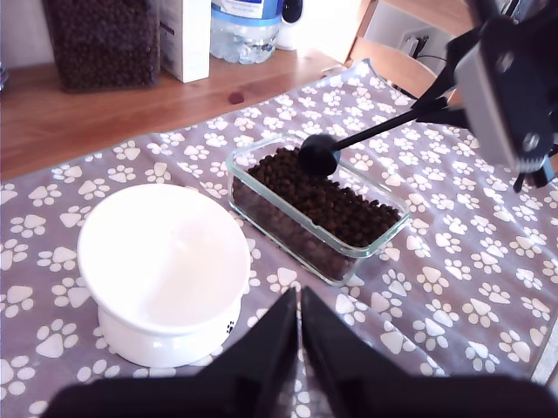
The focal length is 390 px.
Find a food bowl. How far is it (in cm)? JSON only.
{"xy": [163, 254], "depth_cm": 33.9}
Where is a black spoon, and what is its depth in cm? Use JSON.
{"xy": [318, 154], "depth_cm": 42.5}
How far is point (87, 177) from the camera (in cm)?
45.0
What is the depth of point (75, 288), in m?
0.348
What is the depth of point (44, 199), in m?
0.416
